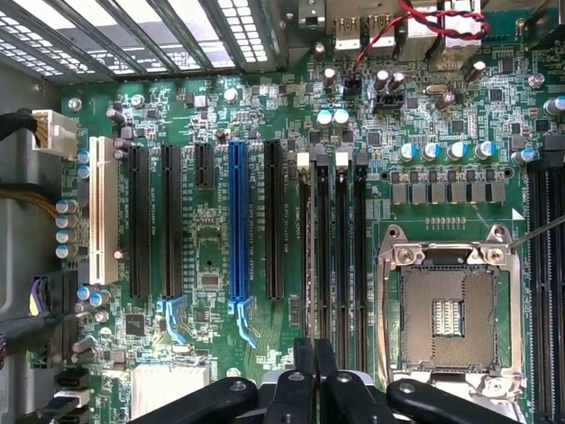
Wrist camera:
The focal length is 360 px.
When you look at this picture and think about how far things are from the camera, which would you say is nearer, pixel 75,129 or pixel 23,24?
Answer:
pixel 23,24
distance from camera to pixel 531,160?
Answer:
about 18.9 cm
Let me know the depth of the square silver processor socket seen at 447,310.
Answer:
about 19.5 cm
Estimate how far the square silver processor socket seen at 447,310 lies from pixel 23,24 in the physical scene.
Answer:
about 25.2 cm
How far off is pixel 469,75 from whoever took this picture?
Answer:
about 19.3 cm
